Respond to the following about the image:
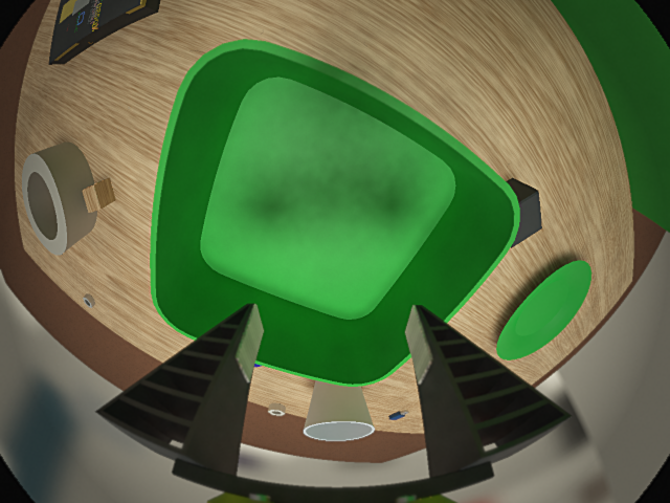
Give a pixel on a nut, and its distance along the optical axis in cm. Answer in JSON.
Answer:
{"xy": [276, 407], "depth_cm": 34.1}

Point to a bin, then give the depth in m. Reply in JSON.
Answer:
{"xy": [316, 213], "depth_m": 0.179}

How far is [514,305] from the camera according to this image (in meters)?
0.246

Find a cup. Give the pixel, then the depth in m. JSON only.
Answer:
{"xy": [337, 410], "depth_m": 0.236}

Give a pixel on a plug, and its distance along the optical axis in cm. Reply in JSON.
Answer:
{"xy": [398, 415], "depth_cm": 37.2}

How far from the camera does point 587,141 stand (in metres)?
0.138

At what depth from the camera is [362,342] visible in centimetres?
20.9

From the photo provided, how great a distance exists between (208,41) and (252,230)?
0.502 ft

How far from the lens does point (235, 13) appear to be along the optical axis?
100 millimetres

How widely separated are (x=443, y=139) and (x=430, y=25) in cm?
11.7

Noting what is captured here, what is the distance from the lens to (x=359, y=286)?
215mm

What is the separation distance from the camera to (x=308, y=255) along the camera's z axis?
0.647ft

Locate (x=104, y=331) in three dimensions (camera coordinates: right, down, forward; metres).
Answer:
(-2.346, 0.814, 1.581)

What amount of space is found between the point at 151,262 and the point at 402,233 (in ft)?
0.583

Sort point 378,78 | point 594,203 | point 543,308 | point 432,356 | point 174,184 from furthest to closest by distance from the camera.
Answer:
point 543,308
point 594,203
point 378,78
point 174,184
point 432,356

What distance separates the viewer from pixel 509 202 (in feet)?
0.332

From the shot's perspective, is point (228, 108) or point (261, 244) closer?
point (228, 108)

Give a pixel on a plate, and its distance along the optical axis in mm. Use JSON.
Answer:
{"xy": [545, 311], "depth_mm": 255}

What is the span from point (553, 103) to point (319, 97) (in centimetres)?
21.0

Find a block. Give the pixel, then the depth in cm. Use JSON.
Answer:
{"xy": [98, 195], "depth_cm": 14.1}

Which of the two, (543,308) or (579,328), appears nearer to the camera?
(543,308)

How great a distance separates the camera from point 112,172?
15.1 centimetres

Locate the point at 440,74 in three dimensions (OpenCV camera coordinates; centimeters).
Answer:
(7.4, -12.4, 12.8)
